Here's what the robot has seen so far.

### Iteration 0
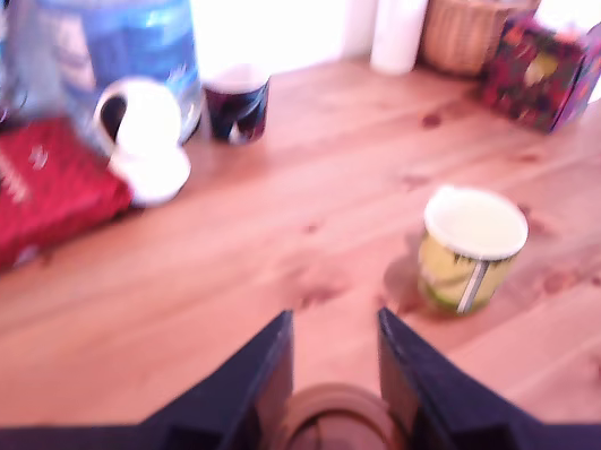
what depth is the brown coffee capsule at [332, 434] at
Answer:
88 mm
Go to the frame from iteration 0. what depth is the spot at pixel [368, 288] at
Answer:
470 mm

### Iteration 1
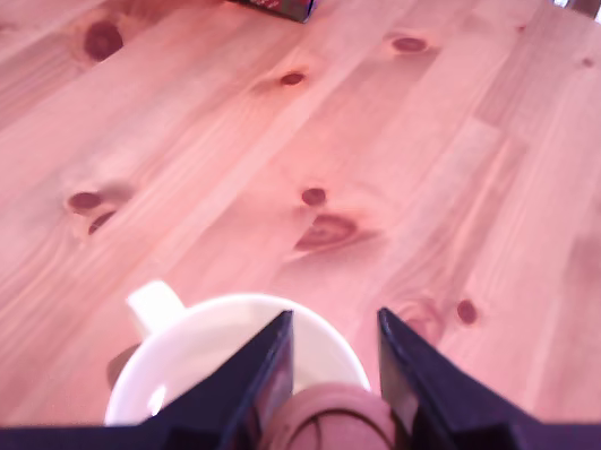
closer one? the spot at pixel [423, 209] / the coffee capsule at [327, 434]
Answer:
the coffee capsule at [327, 434]
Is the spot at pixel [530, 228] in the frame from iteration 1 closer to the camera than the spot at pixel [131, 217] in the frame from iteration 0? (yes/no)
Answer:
yes
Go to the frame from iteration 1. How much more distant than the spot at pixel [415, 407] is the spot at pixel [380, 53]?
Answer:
306 mm

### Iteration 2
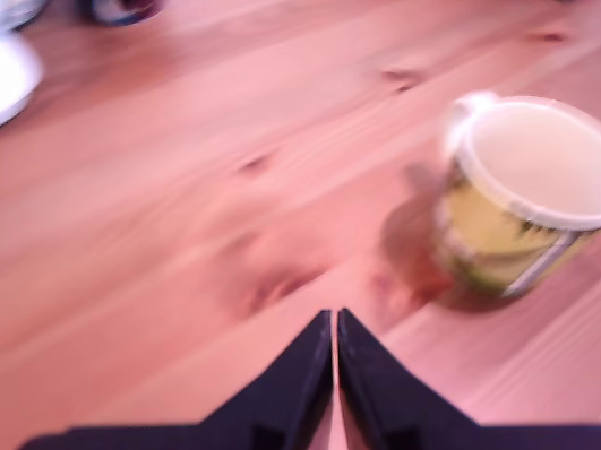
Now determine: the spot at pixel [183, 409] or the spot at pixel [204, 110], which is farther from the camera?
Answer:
the spot at pixel [204, 110]
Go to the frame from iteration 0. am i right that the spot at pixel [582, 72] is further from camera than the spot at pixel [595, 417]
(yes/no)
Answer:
yes
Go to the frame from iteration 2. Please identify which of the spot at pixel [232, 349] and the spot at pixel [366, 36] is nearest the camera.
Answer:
the spot at pixel [232, 349]
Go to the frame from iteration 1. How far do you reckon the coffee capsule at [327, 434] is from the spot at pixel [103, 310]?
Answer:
195 mm
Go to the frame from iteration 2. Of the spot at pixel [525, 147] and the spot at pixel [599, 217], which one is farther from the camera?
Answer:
the spot at pixel [525, 147]
